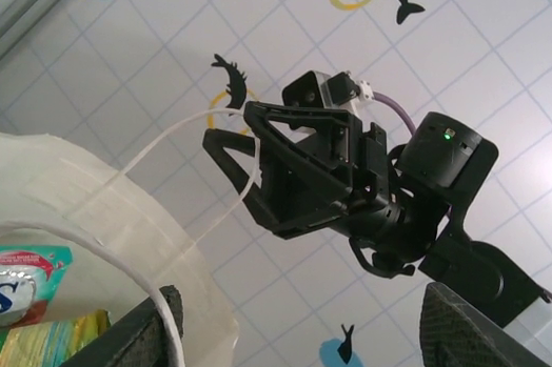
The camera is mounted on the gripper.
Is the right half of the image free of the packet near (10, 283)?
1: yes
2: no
1
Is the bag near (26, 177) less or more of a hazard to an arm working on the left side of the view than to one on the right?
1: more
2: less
1
